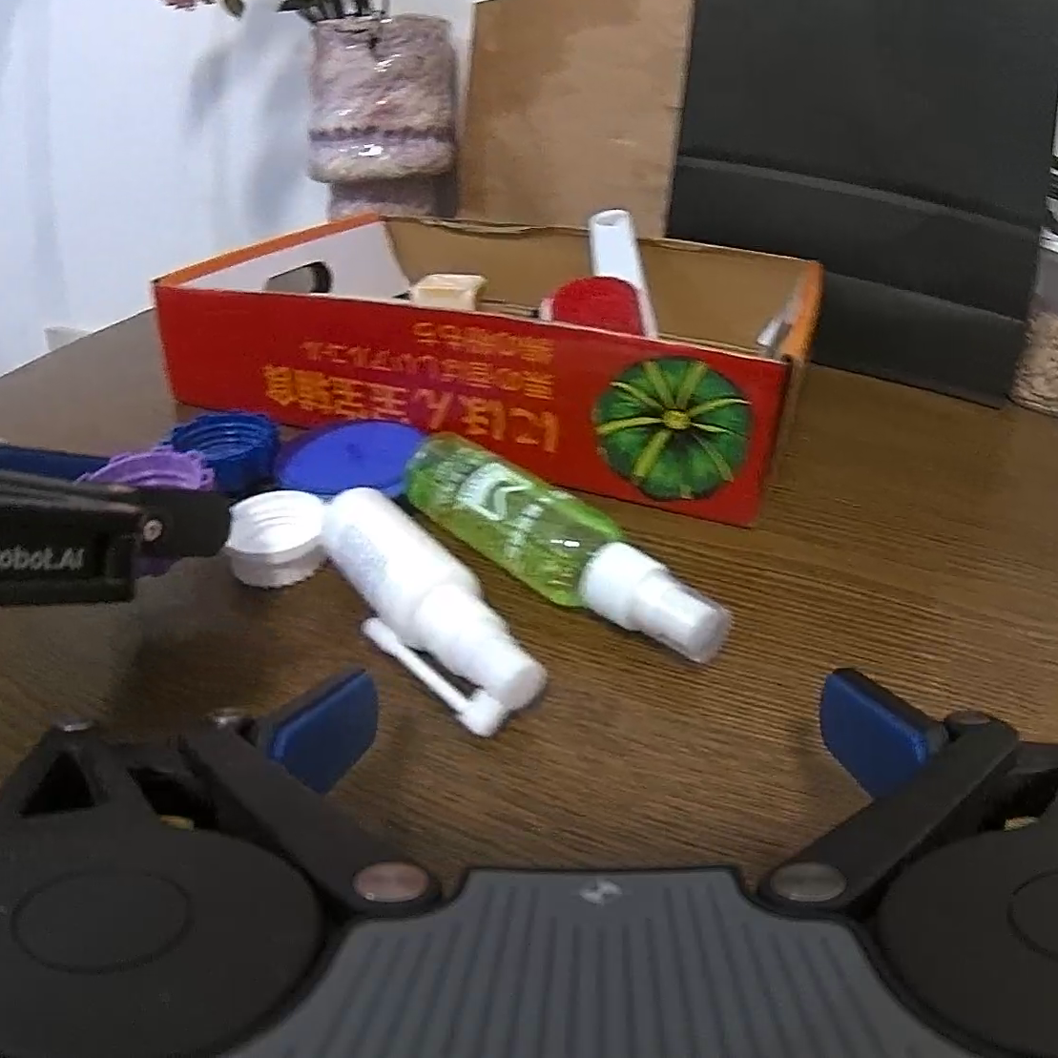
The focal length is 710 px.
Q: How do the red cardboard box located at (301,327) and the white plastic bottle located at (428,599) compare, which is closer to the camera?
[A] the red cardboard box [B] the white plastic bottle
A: B
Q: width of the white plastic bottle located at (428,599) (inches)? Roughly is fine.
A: 1 inch
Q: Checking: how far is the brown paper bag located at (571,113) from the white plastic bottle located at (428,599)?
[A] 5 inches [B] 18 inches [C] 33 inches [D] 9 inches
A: B
